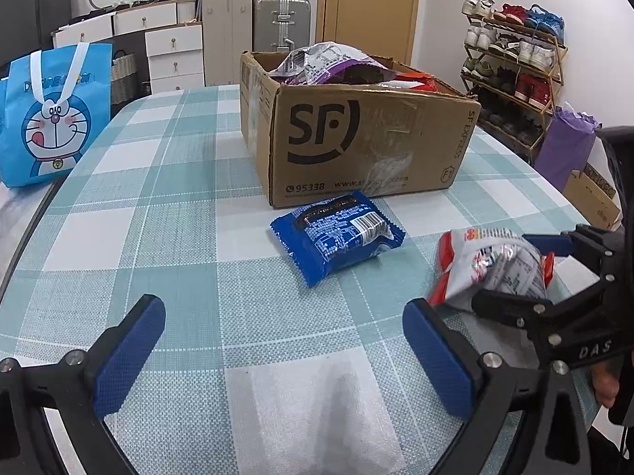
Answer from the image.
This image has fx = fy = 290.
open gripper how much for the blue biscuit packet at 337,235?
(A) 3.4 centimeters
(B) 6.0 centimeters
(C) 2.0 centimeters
(B)
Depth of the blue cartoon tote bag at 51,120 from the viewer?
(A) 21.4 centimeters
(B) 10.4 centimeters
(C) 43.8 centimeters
(C)
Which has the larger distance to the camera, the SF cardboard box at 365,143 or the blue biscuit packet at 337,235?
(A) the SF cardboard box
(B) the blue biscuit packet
(A)
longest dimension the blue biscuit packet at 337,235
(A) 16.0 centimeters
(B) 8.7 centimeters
(B)
